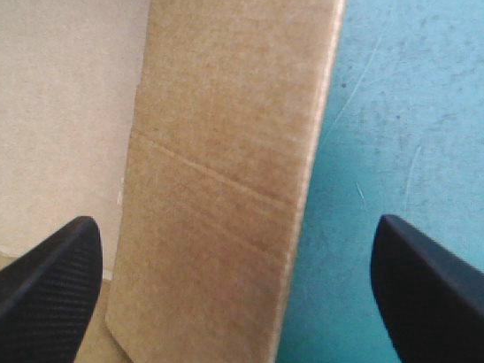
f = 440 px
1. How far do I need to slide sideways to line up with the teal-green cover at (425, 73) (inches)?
Right by 3.8 inches
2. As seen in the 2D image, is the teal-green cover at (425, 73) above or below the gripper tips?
Above
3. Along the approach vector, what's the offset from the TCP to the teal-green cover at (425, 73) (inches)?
4.5 inches
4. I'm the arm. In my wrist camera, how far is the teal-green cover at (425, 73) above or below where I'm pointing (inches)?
Up by 0.9 inches
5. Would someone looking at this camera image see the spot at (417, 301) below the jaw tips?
Yes
